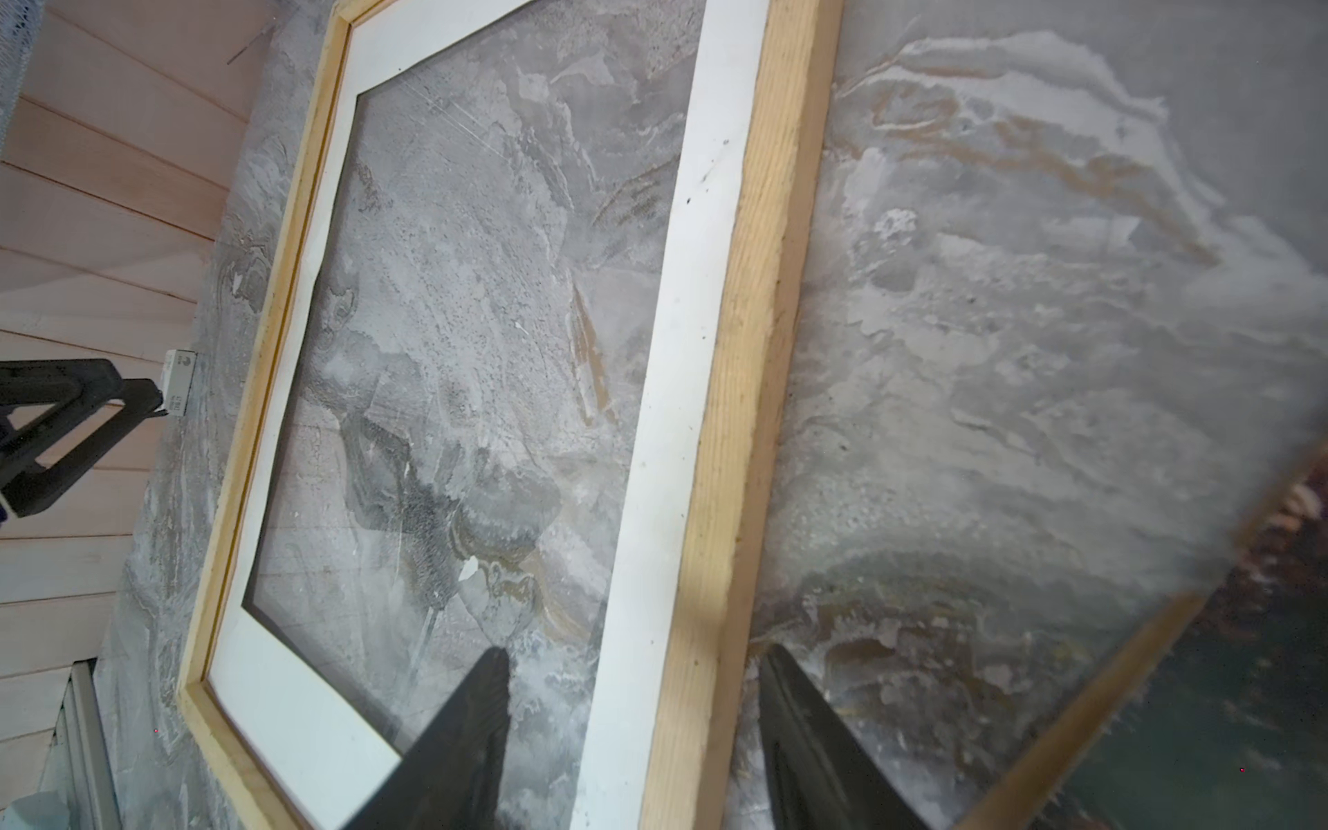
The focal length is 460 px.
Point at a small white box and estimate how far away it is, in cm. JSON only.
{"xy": [177, 370], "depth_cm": 42.1}
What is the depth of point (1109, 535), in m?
0.089
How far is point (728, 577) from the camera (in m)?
0.108
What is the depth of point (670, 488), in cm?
13.5
